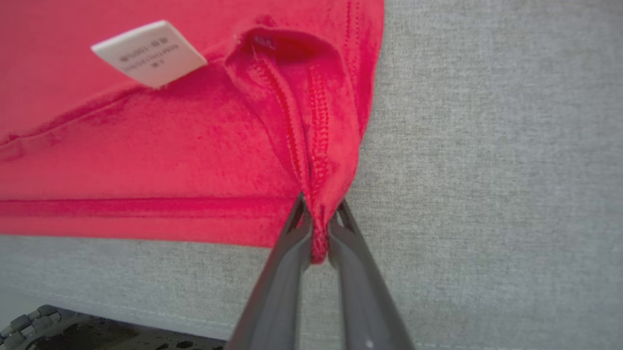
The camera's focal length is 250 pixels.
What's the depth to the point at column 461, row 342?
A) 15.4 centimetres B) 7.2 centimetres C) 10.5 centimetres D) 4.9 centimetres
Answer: C) 10.5 centimetres
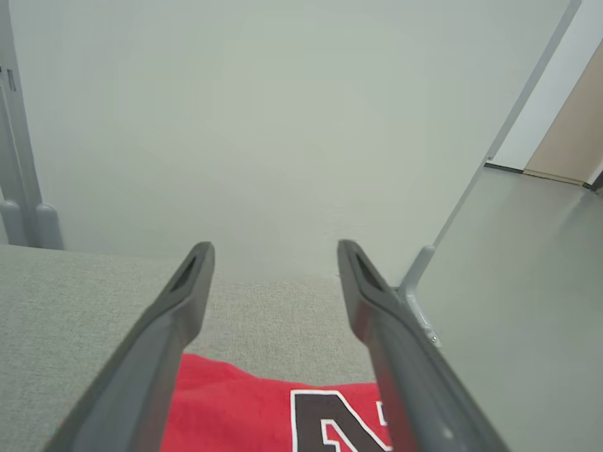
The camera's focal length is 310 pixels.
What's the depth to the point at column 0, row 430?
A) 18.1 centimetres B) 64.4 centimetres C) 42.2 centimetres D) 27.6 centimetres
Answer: A) 18.1 centimetres
